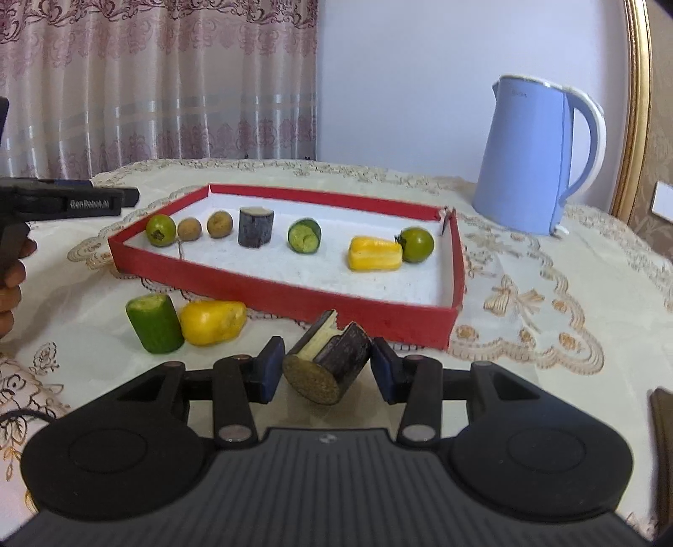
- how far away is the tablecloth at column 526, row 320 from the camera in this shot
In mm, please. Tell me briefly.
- Around 223 millimetres.
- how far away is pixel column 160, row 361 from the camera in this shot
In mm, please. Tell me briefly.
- Around 178 millimetres.
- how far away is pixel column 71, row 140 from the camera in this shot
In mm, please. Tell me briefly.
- Around 652 millimetres.
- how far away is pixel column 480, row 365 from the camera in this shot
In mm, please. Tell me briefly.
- Around 82 millimetres.
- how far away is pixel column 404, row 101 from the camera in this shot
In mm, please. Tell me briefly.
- Around 1066 millimetres.
